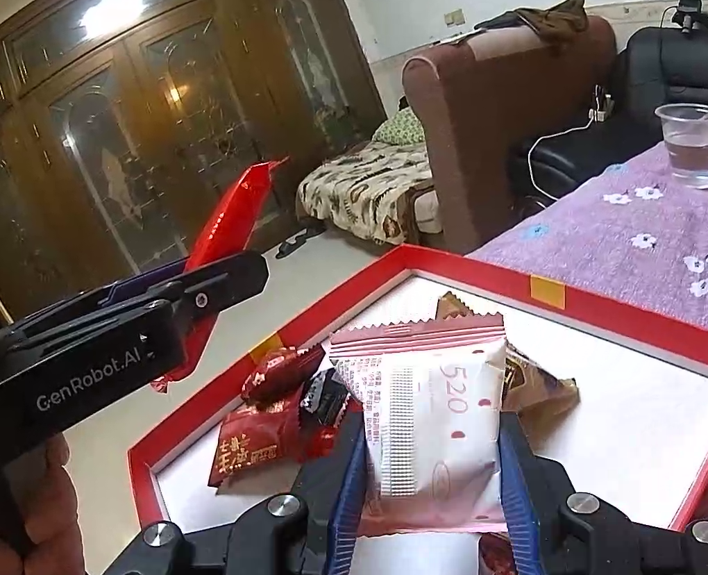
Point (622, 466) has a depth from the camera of 142 millimetres.
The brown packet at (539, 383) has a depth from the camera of 164 millimetres.
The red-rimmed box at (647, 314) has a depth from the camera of 173 millimetres.
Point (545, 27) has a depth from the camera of 1143 millimetres.
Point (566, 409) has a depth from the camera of 179 millimetres.
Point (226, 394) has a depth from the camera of 274 millimetres.
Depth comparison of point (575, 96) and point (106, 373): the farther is point (575, 96).
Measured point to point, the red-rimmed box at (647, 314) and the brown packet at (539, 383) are 72 millimetres apart.
